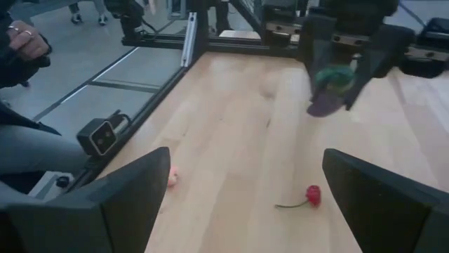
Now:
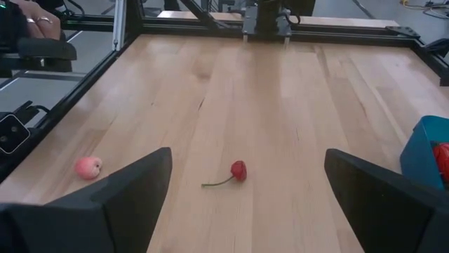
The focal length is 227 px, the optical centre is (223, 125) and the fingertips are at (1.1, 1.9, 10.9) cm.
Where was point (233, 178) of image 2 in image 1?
[308, 202]
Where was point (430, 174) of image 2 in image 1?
out of view
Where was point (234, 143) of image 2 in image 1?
[306, 166]
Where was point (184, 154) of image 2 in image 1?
[256, 172]
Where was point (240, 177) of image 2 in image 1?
[316, 202]
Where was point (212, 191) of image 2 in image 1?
[286, 213]
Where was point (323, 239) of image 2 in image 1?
out of view
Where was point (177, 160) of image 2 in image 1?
[249, 177]
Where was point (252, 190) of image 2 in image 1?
[328, 215]
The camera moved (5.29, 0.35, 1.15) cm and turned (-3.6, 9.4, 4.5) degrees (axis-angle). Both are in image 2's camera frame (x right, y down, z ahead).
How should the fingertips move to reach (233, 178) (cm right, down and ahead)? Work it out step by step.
Match in image 1: (308, 202)
Lens distortion: small
Without the rotation = (308, 202) rotated by (3.6, -9.4, -4.5) degrees = (271, 178)
Parallax in x = 271 - 233 = 38 px
Pixels from centre = 271 - 223 = 48 px
Depth = (focal length × move right - pixels from centre × move ahead) / parallax = (227 × 5.29 - 48 × 1.15) / 38 = (1200.83 - 55.2) / 38 = 1145.63 / 38 = 30.1 cm
Right of the camera ≈ 1.2 cm
Down from the camera ≈ 7.1 cm
From the fingertips = (right, down, depth) - fingertips = (1.2, 7.1, 30.1) - (1.1, 1.9, 10.9) = (0.1, 5.2, 19.2) cm
Between the fingers? no
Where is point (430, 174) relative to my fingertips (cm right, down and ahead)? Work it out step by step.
Match in image 1: out of view, so can't triangulate
Depth ≈ 23.8 cm
Right of the camera ≈ 22.0 cm
Down from the camera ≈ 5.3 cm
From the fingertips = (right, down, depth) - fingertips = (22.0, 5.3, 23.8) - (1.1, 1.9, 10.9) = (20.9, 3.4, 12.9) cm
Between the fingers? no
